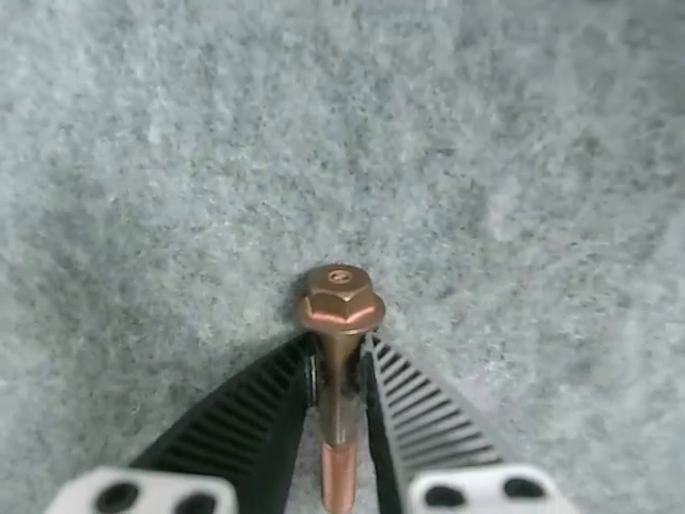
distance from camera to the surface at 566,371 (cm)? 11.8
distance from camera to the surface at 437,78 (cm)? 9.5
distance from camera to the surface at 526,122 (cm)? 9.6
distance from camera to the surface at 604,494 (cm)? 13.1
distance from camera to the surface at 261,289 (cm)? 11.8
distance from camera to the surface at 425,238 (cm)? 10.9
